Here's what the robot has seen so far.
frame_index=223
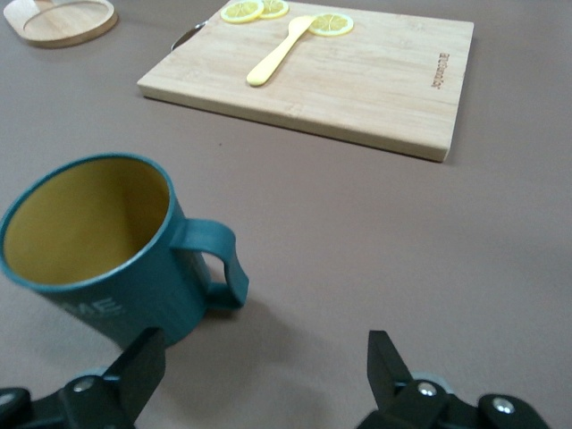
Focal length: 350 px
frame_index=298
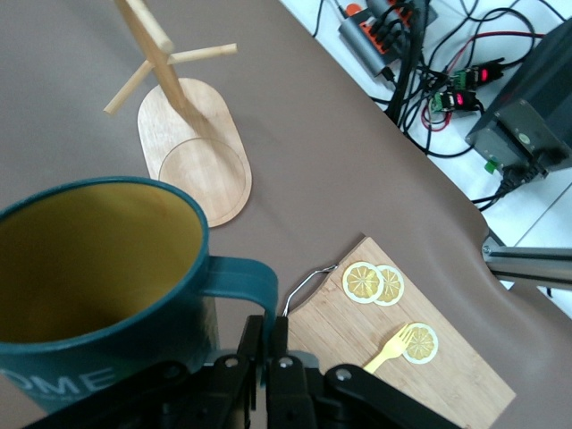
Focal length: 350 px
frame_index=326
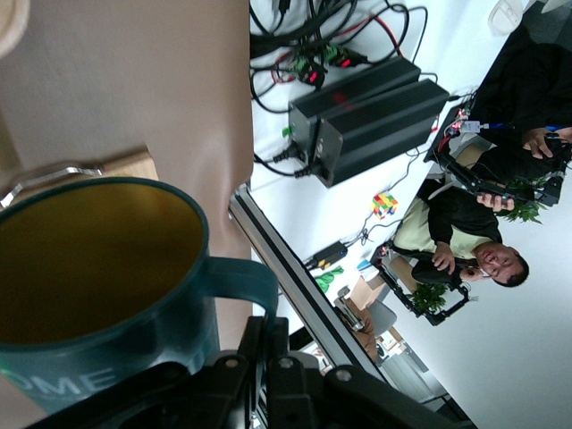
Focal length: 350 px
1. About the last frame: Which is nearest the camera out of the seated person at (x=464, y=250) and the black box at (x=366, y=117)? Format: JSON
{"answer": "black box"}
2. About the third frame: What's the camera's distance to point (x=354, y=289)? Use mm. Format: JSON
{"answer_mm": 1736}
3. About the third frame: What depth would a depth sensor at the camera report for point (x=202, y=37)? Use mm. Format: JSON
{"answer_mm": 395}
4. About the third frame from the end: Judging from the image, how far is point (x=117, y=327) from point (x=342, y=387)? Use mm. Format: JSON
{"answer_mm": 128}
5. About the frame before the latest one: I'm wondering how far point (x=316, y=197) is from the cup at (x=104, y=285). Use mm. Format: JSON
{"answer_mm": 373}
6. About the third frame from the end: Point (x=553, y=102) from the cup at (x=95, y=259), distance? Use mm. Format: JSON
{"answer_mm": 433}
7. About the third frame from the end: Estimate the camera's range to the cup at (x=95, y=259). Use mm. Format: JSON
{"answer_mm": 221}
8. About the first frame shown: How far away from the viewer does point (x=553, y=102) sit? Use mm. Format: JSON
{"answer_mm": 345}
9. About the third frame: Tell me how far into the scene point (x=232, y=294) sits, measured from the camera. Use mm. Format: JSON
{"answer_mm": 132}
